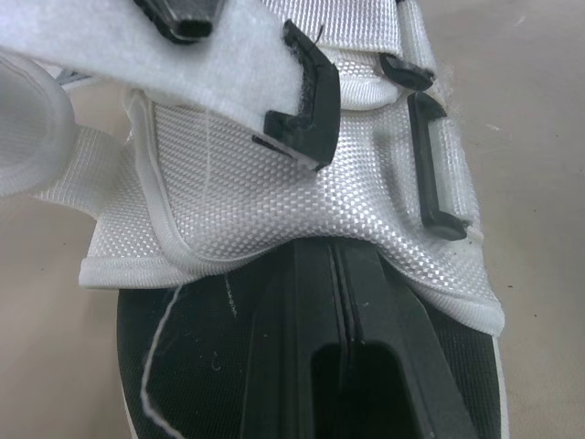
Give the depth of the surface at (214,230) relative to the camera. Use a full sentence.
The distance between the camera and the surface at (214,230) comes out to 80 mm.
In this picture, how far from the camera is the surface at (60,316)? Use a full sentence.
Along the camera's viewing axis, the surface at (60,316) is 109 mm out.
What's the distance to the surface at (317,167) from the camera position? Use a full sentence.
The range from the camera to the surface at (317,167) is 74 mm.
